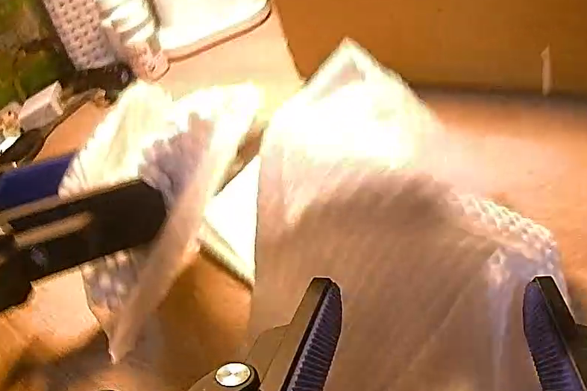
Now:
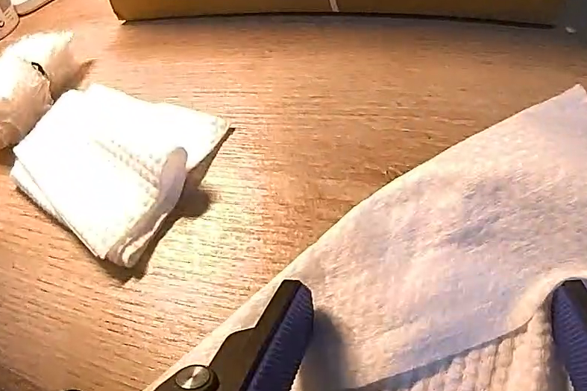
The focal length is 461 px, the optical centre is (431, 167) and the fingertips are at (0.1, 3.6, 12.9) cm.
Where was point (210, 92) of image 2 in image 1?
[428, 169]
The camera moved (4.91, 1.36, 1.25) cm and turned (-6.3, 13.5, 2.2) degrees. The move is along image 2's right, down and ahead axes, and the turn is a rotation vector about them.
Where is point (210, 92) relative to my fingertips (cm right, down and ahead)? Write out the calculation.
In image 1: (428, 169)
Lens distortion: too large to triangulate
Depth ≈ 18.5 cm
Right of the camera ≈ -9.8 cm
Down from the camera ≈ -3.3 cm
From the fingertips = (right, down, depth) − fingertips = (-9.8, -3.3, 18.5) − (0.1, 3.6, 12.9) = (-9.9, -6.9, 5.6) cm
Is that point where the fingertips would close? no
